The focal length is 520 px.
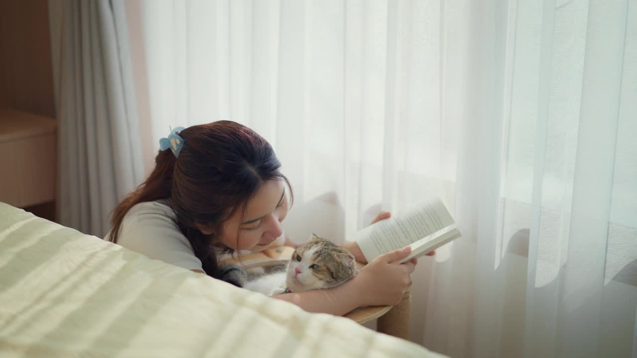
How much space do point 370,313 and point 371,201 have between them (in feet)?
1.71

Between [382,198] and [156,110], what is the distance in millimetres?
1053

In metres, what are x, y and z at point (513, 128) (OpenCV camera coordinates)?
(0.44, -0.12, 1.19)

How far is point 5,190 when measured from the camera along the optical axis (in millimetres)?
2061

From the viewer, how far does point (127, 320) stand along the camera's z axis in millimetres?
684

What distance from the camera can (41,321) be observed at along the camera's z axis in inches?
26.9

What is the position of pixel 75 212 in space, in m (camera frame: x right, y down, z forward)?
(-1.01, 0.14, 2.19)

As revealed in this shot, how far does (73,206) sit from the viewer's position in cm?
219

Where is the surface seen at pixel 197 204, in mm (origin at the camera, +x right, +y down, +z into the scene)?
(-246, 52, 1065)

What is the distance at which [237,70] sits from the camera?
177cm

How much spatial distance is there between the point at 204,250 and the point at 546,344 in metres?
0.80

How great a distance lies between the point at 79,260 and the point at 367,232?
2.05 feet

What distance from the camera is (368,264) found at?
109 cm

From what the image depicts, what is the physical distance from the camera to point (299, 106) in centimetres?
162

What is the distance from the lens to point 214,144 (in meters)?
1.05

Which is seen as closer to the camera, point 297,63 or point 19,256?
point 19,256

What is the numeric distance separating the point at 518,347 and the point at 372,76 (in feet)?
2.62

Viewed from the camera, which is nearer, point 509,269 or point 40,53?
point 509,269

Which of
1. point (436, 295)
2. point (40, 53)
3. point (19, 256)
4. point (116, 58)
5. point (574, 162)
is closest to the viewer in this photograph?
point (19, 256)

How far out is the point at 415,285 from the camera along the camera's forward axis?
1.50 metres

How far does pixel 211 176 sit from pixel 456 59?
654 mm

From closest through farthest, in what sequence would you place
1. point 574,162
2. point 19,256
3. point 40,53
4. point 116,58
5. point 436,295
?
point 19,256 < point 574,162 < point 436,295 < point 116,58 < point 40,53

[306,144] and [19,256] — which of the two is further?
[306,144]
